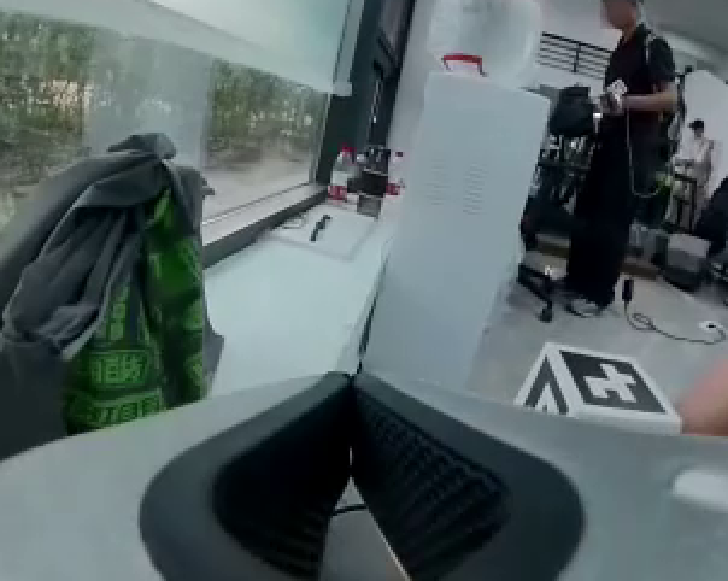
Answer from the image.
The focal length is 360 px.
Of the two, the point at (x=208, y=162) and the point at (x=386, y=162), the farther is the point at (x=386, y=162).
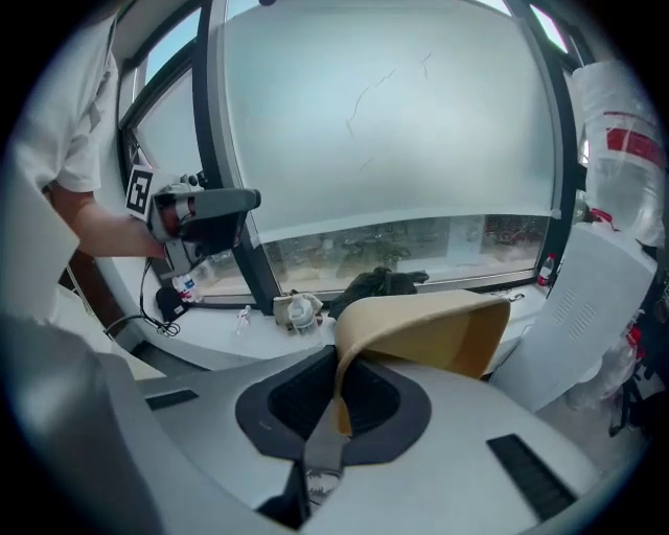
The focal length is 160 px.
Of the two, the point at (x=364, y=172) and the point at (x=447, y=311), the farther is the point at (x=364, y=172).
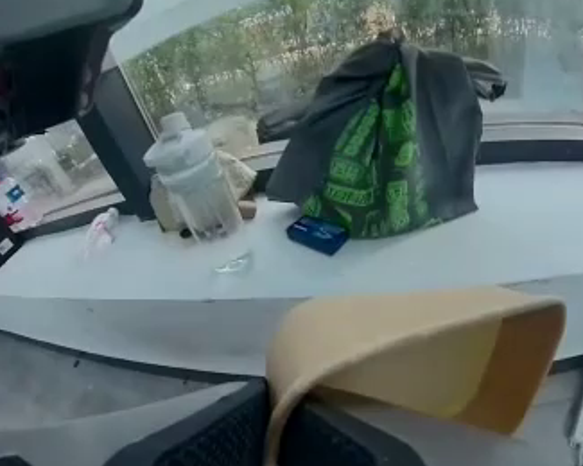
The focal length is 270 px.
Of the two, the point at (x=128, y=389) and the point at (x=230, y=345), the farther is the point at (x=128, y=389).
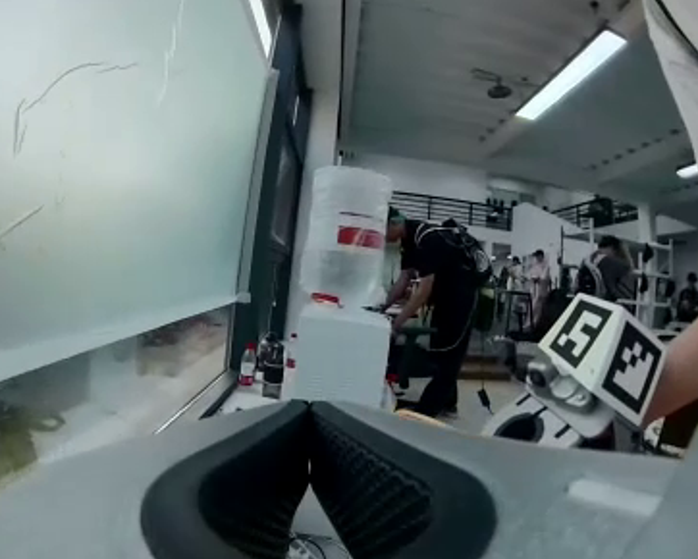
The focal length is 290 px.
Of the two, the point at (x=550, y=103) and the point at (x=321, y=417), the farther is the point at (x=550, y=103).
